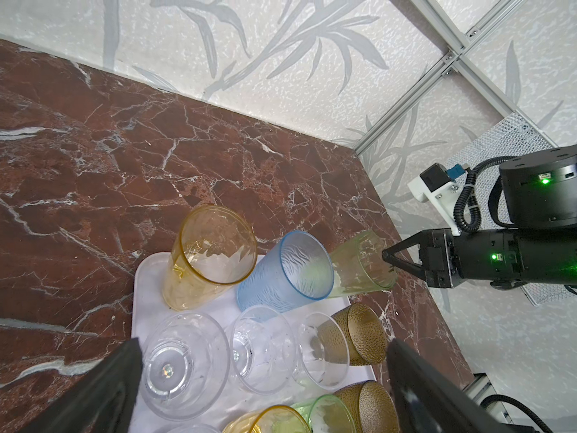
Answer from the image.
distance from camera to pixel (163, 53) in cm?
48.4 cm or so.
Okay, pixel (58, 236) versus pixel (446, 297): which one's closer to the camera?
Going with pixel (58, 236).
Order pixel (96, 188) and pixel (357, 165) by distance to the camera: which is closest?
Pixel (96, 188) is in front.
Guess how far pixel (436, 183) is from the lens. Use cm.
Pixel (436, 183) sits about 34.4 cm away.
